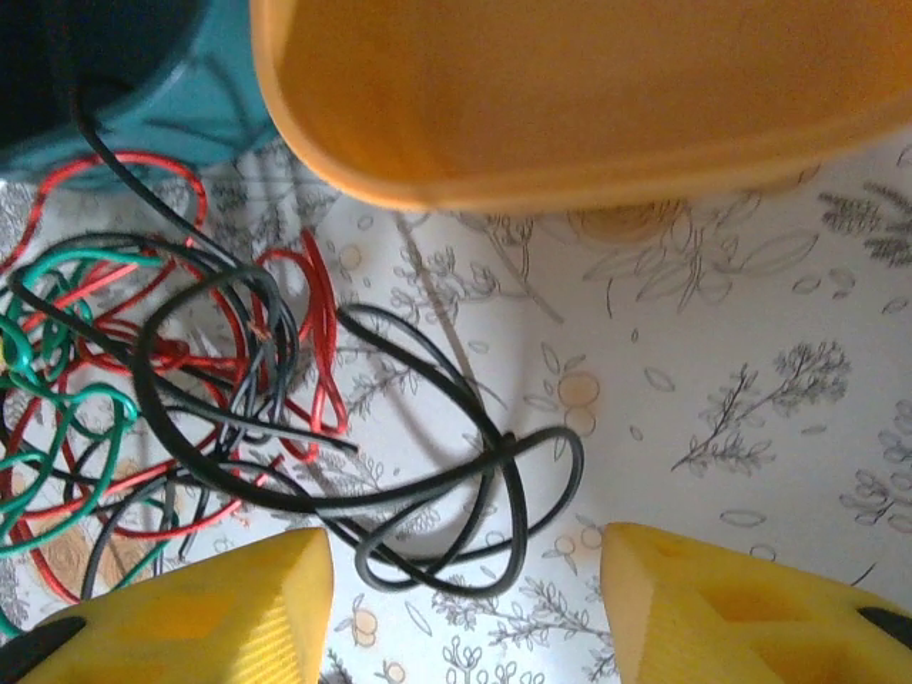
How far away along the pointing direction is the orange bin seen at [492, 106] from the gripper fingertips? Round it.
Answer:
Approx. 12 cm
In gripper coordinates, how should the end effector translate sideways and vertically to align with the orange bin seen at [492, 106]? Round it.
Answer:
Right by 1 cm, up by 6 cm
